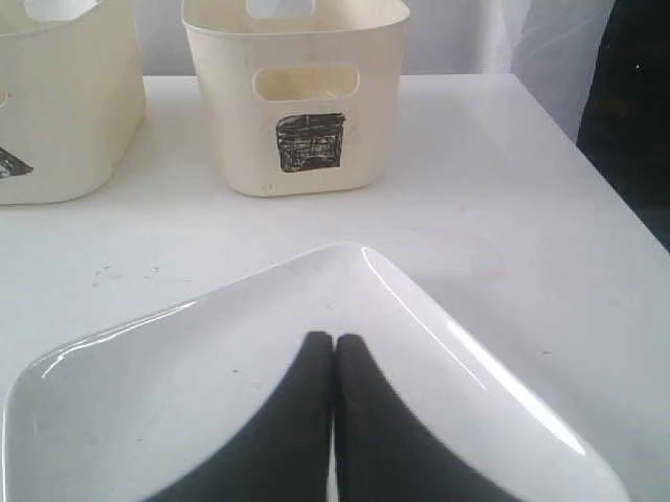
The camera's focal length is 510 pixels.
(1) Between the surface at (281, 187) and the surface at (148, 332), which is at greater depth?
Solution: surface at (281, 187)
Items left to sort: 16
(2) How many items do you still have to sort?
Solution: 16 items
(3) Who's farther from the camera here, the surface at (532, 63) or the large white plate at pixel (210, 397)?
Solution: surface at (532, 63)
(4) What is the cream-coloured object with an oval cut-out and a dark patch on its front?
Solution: It is an open bin or basket with a handle hole.
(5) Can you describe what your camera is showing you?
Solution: A large, shallow white tray lies on a white table in front of two cream-coloured bins, with dark gripper fingers at the bottom of the view.
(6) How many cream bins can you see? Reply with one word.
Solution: Two
